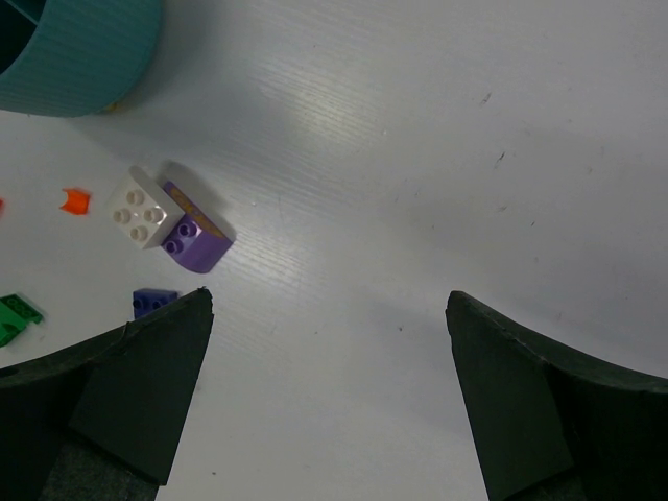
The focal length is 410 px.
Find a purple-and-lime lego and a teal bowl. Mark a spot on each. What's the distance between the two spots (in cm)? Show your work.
Purple-and-lime lego: pixel (195, 242), depth ≈ 27.6 cm
Teal bowl: pixel (73, 54), depth ≈ 21.3 cm
Gap across the image ≈ 10.7 cm
Depth gap = 27.6 − 21.3 = 6.3 cm
Total distance = √(gap across the image² + depth gap²) = √(10.7² + 6.3²) = 12.4 cm
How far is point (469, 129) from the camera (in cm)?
24.5
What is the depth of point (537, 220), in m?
0.244
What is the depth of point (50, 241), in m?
0.323
